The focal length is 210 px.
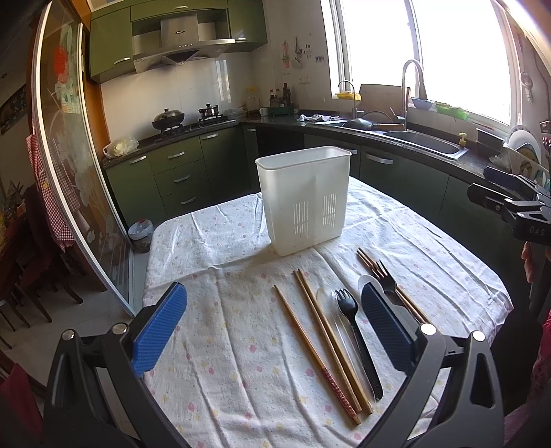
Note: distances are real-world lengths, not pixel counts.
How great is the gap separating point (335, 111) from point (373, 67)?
505mm

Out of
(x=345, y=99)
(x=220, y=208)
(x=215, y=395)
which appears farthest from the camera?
(x=345, y=99)

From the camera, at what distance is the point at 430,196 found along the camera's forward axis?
1.971 feet

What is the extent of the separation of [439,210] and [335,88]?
1.34 m

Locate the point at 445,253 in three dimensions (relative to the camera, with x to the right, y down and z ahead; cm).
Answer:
(32.7, 5.3, 30.2)

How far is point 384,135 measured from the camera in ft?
2.51

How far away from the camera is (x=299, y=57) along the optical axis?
1.46 m

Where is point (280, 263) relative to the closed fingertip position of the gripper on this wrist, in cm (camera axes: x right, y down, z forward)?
(1.1, 2.7, 21.4)

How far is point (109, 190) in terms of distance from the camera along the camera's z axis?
1.41 metres

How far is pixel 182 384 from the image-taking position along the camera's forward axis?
0.18 meters

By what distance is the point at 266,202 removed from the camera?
32.4 centimetres

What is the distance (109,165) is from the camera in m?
1.28

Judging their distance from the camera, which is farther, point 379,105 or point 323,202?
point 379,105

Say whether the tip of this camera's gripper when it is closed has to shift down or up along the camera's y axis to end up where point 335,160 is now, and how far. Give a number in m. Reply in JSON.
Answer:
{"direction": "up", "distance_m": 0.130}

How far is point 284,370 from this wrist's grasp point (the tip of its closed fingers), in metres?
0.14

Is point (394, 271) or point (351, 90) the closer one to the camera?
point (394, 271)

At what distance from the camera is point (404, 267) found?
0.981 feet

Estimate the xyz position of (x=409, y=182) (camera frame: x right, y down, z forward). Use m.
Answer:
(0.506, -0.160, 0.663)

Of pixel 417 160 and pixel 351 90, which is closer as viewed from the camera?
pixel 417 160

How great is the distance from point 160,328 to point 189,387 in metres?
0.18

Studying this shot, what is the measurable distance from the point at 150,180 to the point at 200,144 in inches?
20.63

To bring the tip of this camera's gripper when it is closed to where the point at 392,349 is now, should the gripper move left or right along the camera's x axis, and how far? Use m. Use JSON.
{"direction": "right", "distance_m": 0.050}

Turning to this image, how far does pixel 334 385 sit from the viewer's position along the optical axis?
171mm

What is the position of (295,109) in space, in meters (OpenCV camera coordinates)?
(0.218, -1.128, 1.833)

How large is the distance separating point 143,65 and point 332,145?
1844mm

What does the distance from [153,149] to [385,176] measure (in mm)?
1643

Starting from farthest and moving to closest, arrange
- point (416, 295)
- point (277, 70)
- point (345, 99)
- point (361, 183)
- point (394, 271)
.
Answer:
point (277, 70)
point (345, 99)
point (361, 183)
point (394, 271)
point (416, 295)
